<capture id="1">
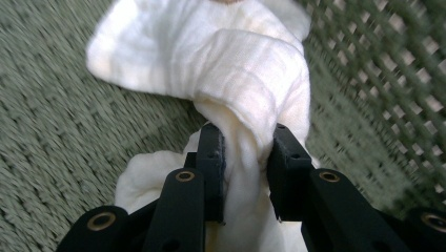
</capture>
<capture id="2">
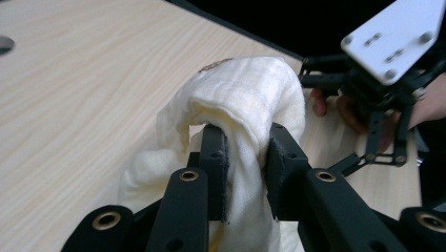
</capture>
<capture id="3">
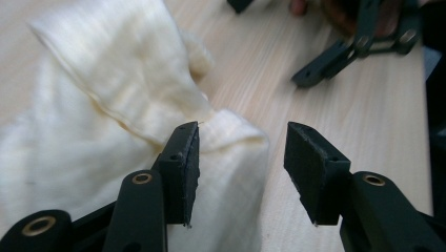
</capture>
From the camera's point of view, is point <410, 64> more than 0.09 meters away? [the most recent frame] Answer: Yes.
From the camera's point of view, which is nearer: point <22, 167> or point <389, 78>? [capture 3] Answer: point <22, 167>
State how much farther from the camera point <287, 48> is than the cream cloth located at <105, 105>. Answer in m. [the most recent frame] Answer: 0.068
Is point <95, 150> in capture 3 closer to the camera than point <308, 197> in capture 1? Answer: No.
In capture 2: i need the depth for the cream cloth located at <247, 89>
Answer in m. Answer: 0.098
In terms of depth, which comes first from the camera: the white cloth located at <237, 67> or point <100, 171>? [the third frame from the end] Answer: white cloth located at <237, 67>
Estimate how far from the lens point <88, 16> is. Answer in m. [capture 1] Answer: 0.140
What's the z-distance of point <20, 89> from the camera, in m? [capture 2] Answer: 0.244
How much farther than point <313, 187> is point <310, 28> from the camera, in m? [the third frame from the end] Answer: 0.073
